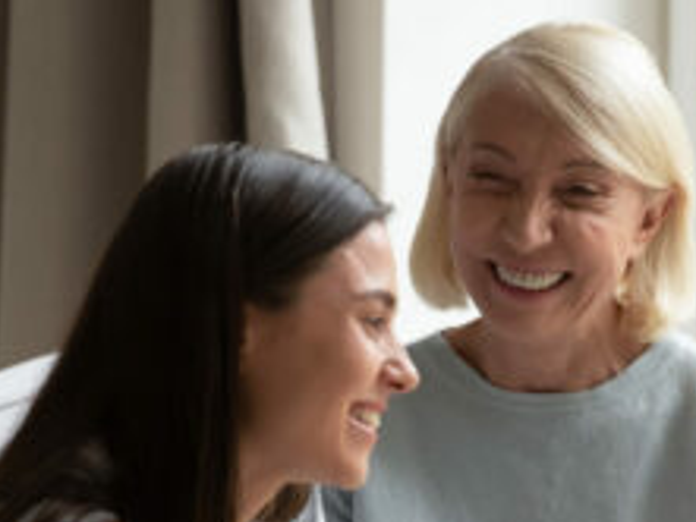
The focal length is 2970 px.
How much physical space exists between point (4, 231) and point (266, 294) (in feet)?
4.92

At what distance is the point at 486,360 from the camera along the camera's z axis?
7.96ft

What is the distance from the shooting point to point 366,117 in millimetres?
3218

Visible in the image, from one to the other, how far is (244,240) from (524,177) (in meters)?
0.49

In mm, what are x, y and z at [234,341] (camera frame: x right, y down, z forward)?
(-71, 51, 1865)

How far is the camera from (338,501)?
239cm

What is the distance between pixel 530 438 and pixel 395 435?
112 millimetres

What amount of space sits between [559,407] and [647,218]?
167 mm

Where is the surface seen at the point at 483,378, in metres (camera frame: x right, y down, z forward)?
(0.11, 0.10, 2.41)

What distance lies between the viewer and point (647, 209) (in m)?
2.36

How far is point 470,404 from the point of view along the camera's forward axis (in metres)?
2.40

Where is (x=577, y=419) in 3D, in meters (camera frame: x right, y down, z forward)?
(0.18, 0.13, 2.37)

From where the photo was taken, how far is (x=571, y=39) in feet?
7.69

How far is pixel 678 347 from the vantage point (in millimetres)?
2408

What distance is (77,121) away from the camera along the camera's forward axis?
3.31m

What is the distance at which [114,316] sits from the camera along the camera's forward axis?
73.8 inches
